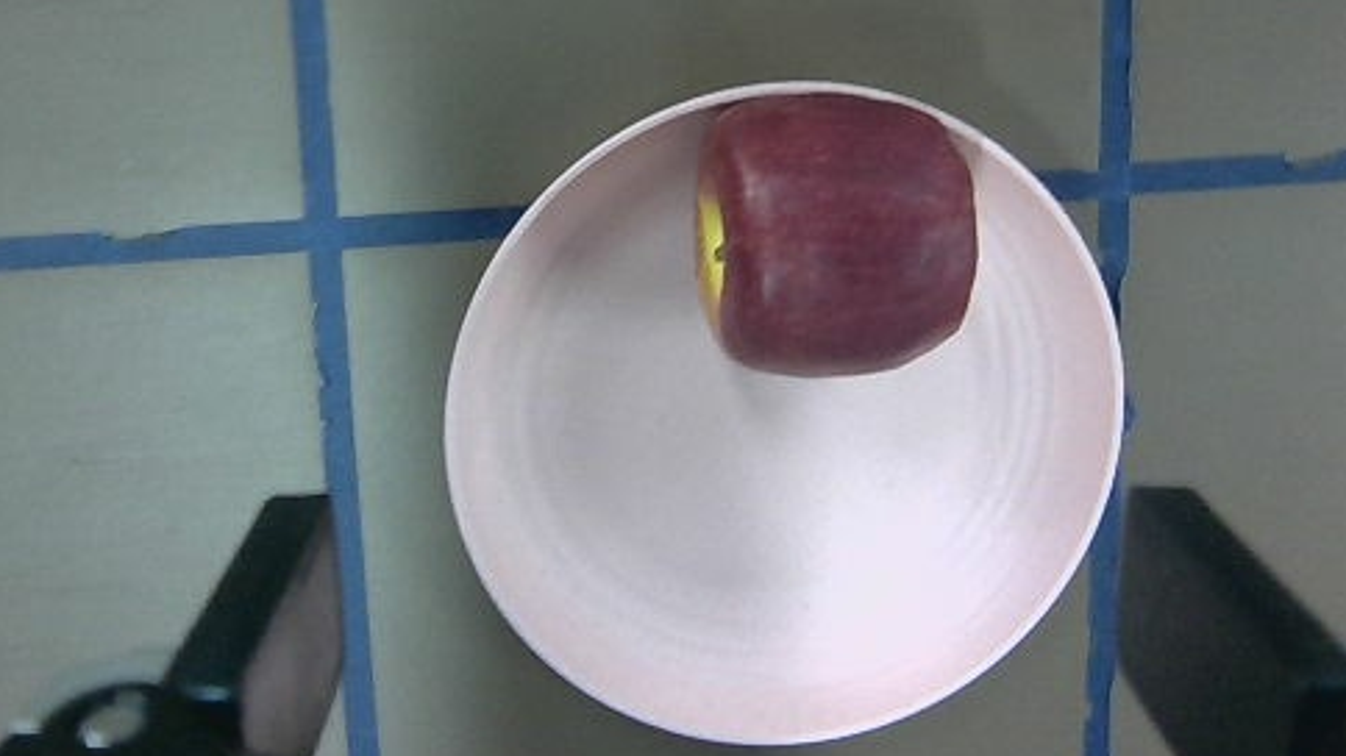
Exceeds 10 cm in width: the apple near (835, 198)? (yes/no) no
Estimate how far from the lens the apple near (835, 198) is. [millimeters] about 321 mm
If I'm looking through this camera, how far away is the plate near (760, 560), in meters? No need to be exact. about 0.41 m
